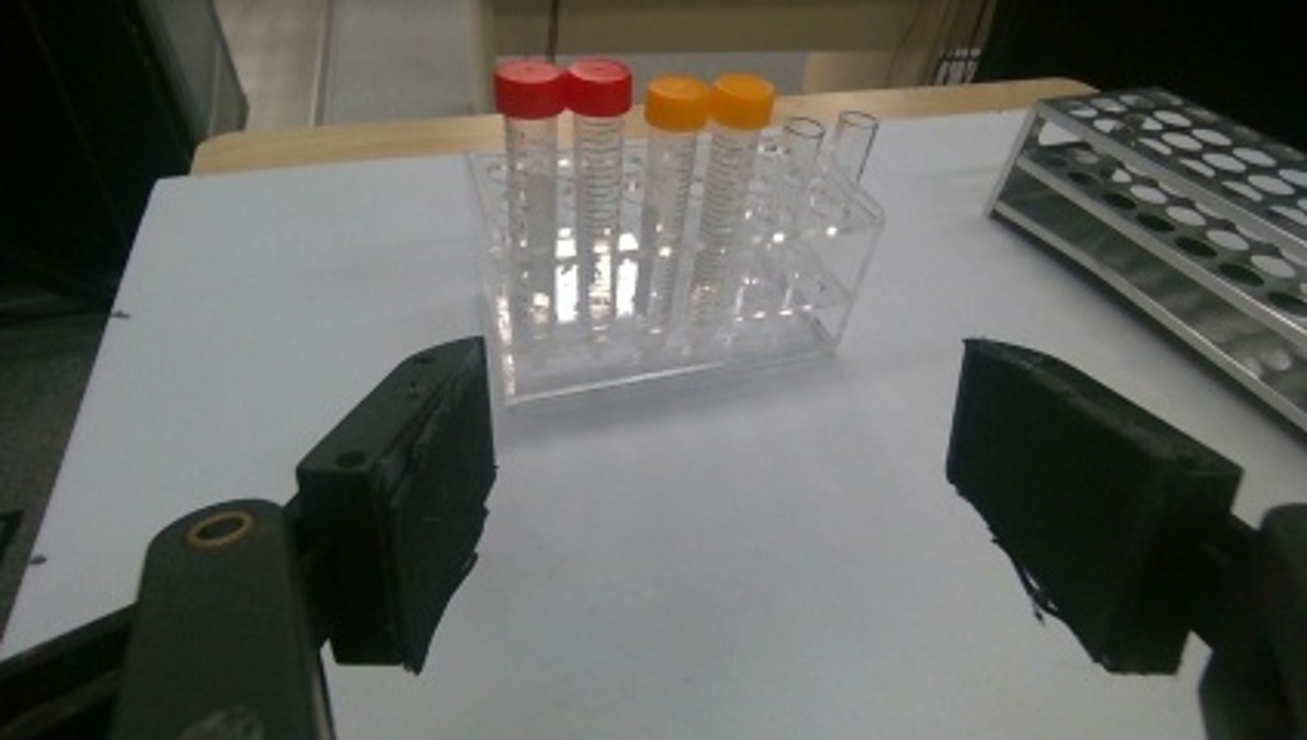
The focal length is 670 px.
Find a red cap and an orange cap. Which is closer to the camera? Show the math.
Red cap: at (528, 81), depth: about 19.2 cm
Orange cap: at (741, 90), depth: about 21.7 cm
Compare the depths: 19.2 < 21.7
Answer: red cap
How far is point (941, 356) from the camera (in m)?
0.318
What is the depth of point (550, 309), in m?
0.258
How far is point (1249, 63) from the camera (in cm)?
101.9
